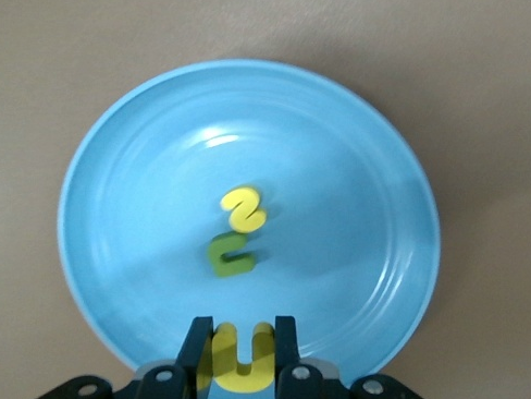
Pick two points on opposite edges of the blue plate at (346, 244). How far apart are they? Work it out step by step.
Physical size: about 19.1 cm
Opposite edges: (60, 204), (438, 231)
Size in the image = sqrt((438 - 60)^2 + (231 - 204)^2) = 379 px
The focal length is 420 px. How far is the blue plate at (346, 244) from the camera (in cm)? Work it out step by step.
Depth = focal length * physical size / size in the image = 420 * 19.1 / 379 = 21.2 cm
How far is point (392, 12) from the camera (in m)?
0.200
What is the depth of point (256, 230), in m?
0.229
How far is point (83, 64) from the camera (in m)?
0.219
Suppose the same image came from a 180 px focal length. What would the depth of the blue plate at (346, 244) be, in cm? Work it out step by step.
Depth = focal length * physical size / size in the image = 180 * 19.1 / 379 = 9.1 cm
